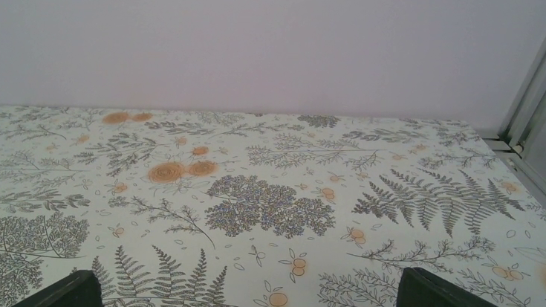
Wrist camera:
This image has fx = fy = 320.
the floral cloth at <247, 222> offset from the jaw tips along pointing direction (millimeters): 174
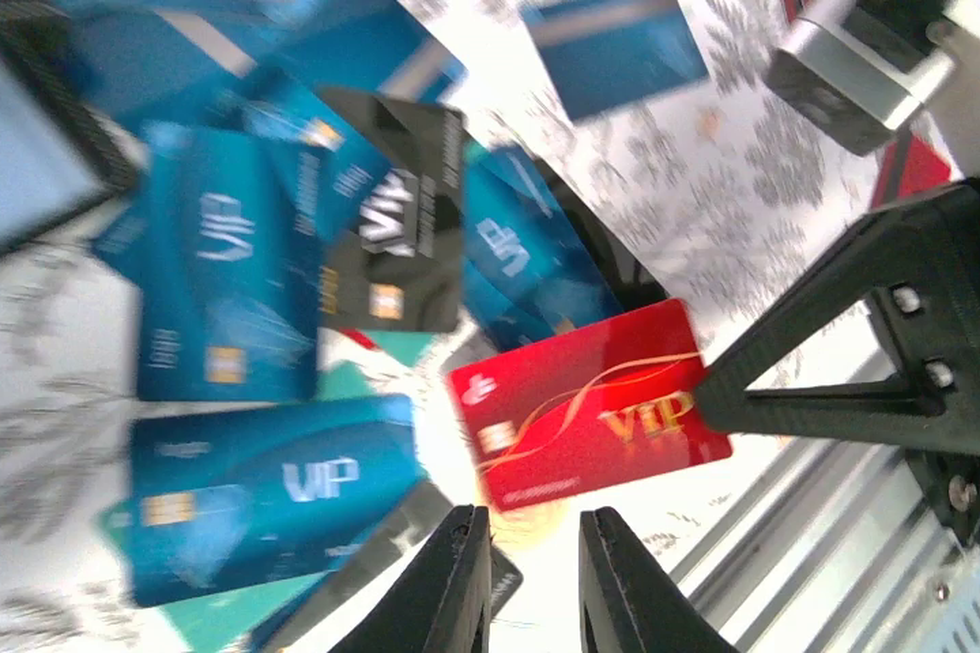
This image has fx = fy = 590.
the blue card at <270, 486> offset from the jaw tips along pointing direction (millimeters): 73
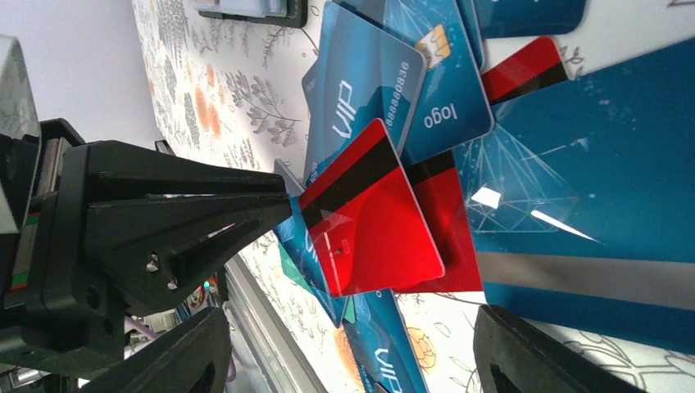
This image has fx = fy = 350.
the red credit card at <377, 254> offset from the jaw tips along pointing direction (millimeters): 40
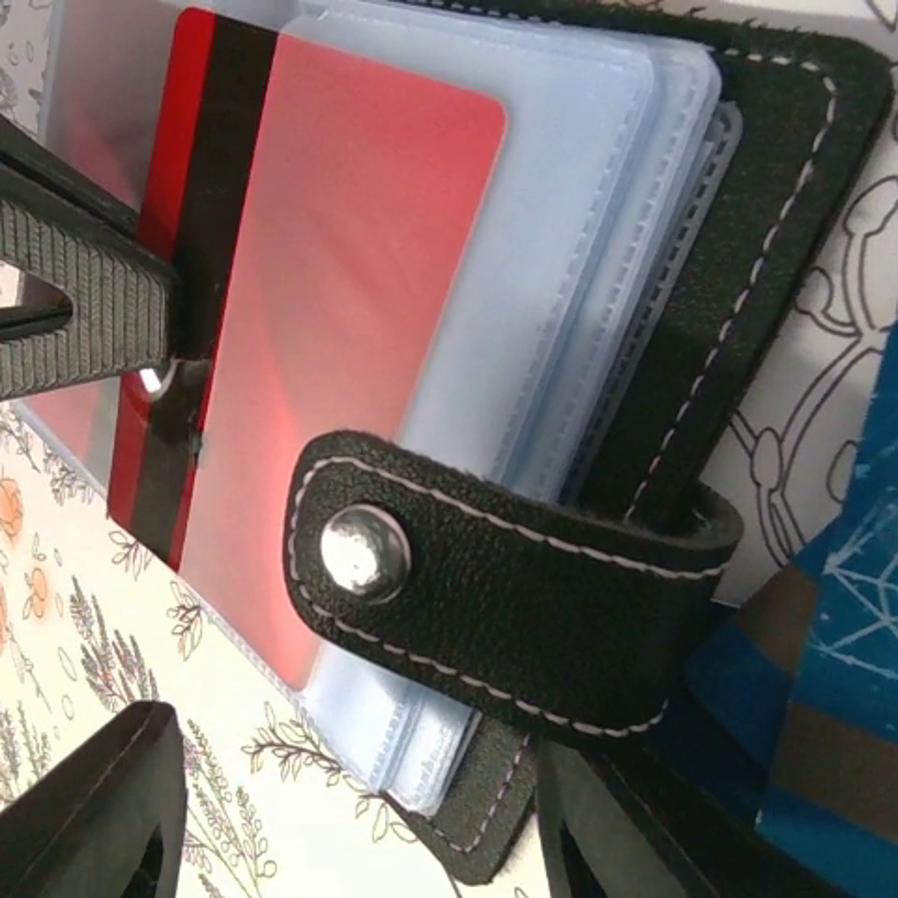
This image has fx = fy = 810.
the red credit card at <315, 253> offset from the jaw tips along pointing direction (millimeters): 33
